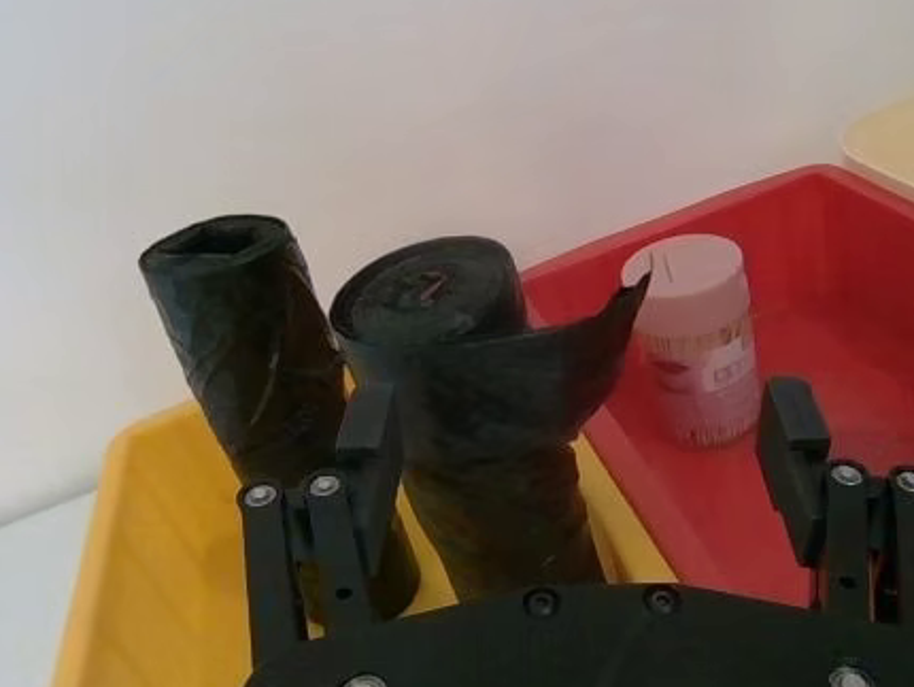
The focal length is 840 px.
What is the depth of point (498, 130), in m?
0.45
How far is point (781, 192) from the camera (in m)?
0.45
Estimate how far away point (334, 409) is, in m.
0.32
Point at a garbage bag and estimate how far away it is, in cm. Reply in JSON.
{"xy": [498, 396], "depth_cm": 19.5}
